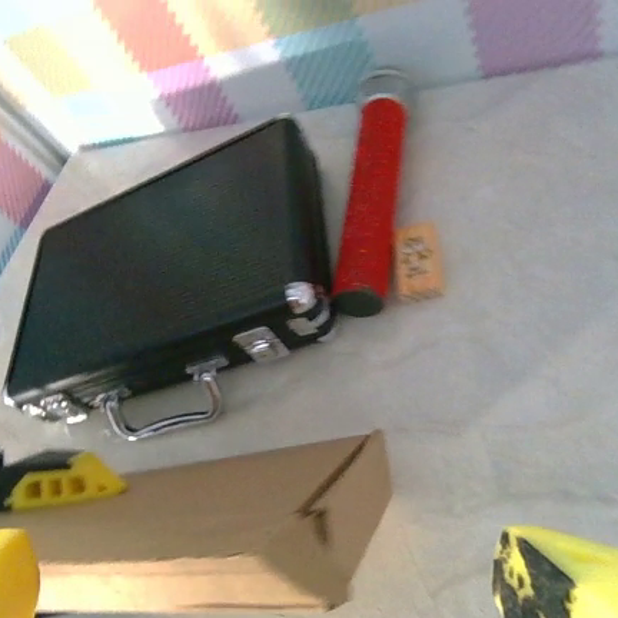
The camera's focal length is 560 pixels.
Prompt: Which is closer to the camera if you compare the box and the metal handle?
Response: The box.

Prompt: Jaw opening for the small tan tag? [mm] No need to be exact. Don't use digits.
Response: Thirty-three millimetres.

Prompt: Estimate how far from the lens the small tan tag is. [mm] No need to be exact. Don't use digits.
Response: Four hundred one millimetres.

